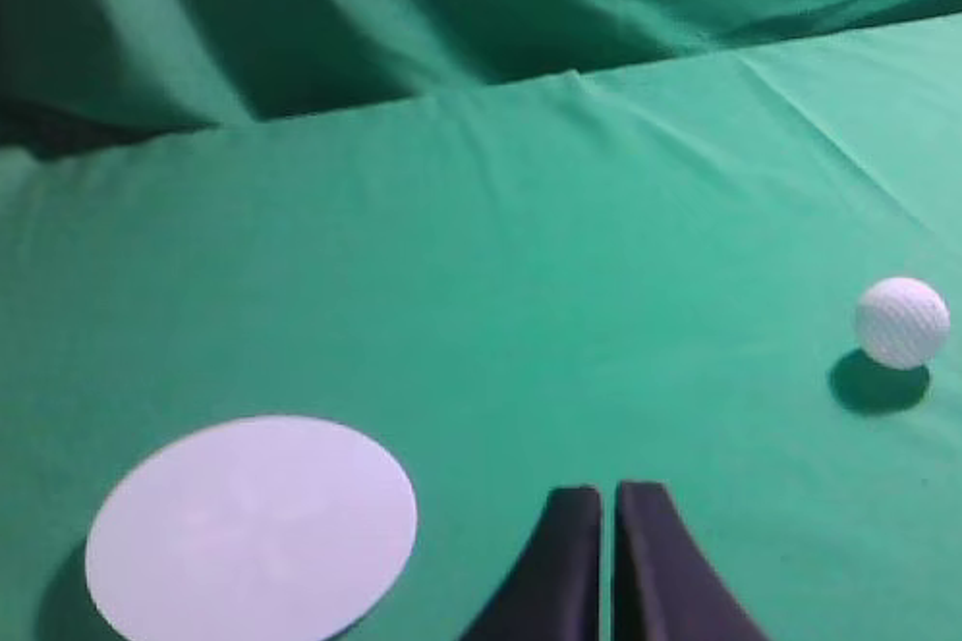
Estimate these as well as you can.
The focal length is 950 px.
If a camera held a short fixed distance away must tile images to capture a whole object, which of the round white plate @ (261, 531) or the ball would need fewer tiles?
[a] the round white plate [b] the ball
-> [b]
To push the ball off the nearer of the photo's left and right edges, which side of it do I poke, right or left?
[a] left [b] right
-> [a]
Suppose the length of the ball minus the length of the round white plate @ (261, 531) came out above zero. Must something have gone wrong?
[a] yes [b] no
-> [a]
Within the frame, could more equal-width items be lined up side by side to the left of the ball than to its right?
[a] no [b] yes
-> [b]
